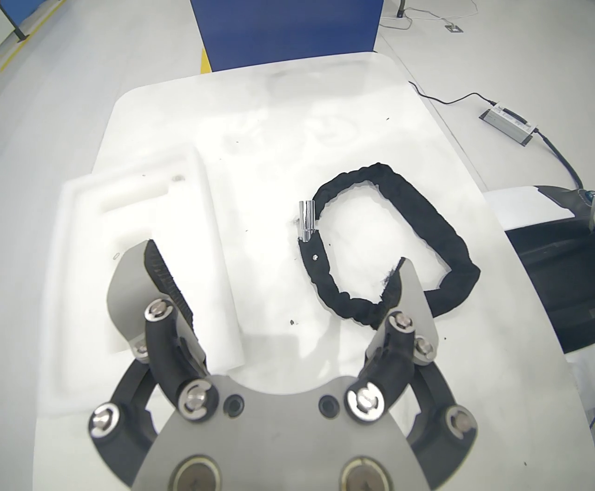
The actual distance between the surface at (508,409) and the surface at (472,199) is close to 0.256 m.
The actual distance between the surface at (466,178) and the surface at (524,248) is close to 0.484 m.
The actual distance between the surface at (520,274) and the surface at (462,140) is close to 1.288 m.
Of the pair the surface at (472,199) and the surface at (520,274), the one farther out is the surface at (472,199).
